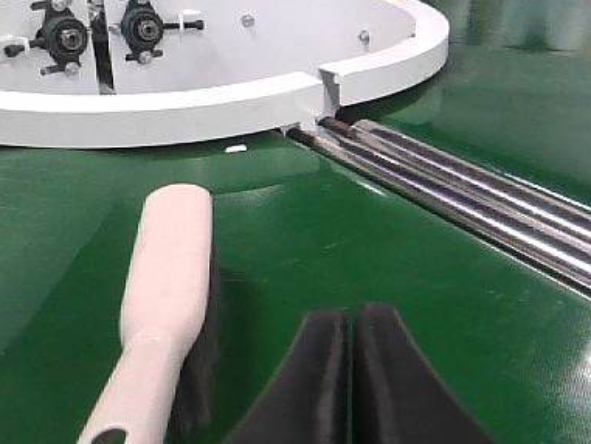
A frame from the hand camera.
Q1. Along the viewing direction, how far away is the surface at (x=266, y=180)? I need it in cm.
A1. roughly 58 cm

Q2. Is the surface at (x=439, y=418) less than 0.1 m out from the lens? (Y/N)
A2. Y

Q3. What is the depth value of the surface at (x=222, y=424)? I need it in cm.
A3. roughly 36 cm

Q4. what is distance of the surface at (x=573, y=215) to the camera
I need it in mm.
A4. roughly 529 mm

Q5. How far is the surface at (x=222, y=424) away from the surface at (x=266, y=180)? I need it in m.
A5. roughly 0.26 m

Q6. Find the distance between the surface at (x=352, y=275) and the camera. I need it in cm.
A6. roughly 46 cm

